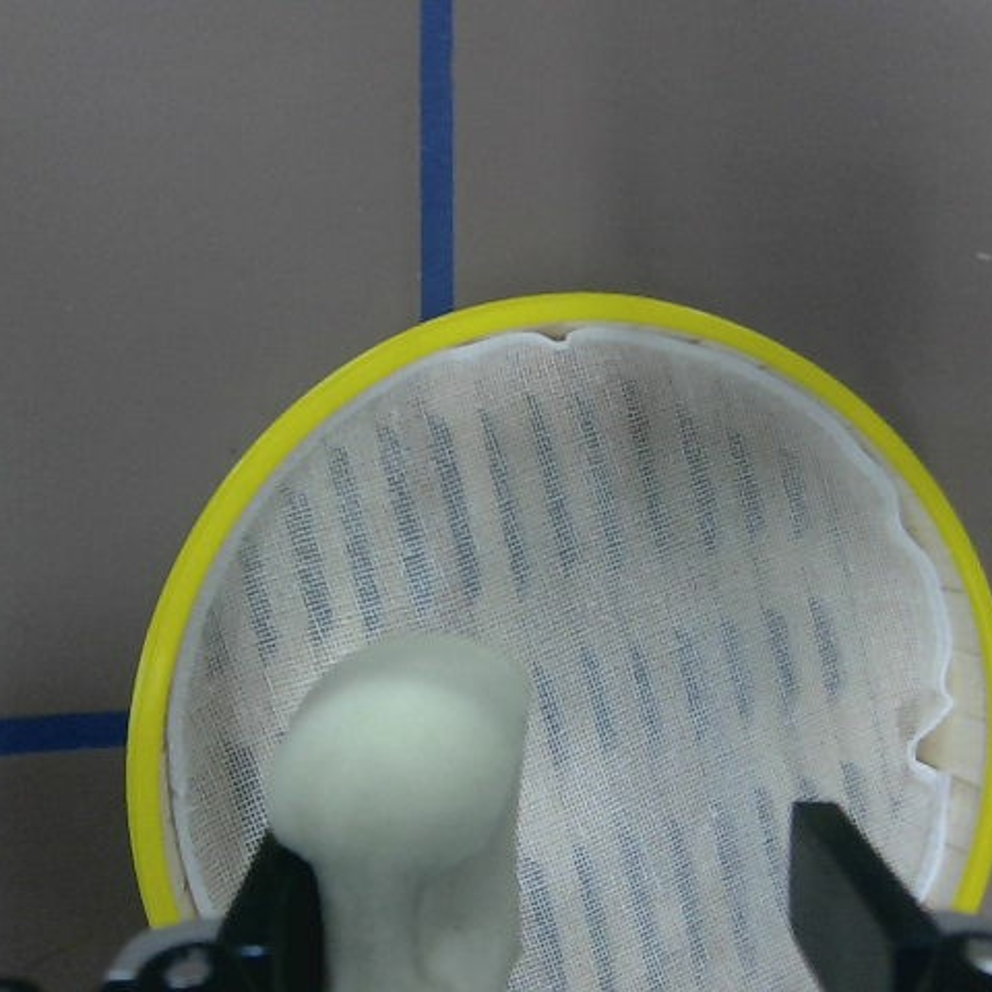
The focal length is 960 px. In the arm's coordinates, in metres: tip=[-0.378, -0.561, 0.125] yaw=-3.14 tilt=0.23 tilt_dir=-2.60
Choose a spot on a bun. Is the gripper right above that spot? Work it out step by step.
Bun: pixel (408, 794)
Where the gripper would land: (526, 809)
Error right in the image ≈ -0.024 m
Error up in the image ≈ 0.008 m
Image right, in the arm's axes = (cos(yaw), sin(yaw)) = (cos(-3.14), sin(-3.14)) = (-1.000, -0.002)
Image up, in the arm's axes = (-sin(yaw), cos(yaw)) = (0.002, -1.000)
Move = error right · image right + error up · image up = -0.024 · (-1.000, -0.002) + 0.008 · (0.002, -1.000) = (0.024, -0.008) m
Target = tip + move = (-0.378, -0.561) + (0.024, -0.008) = (-0.354, -0.569) m
Distance to move = √(0.024² + (-0.008)²) = 0.025 m
Lined up (within 0.02 m)? 0.025 ≥ 0.02, so no
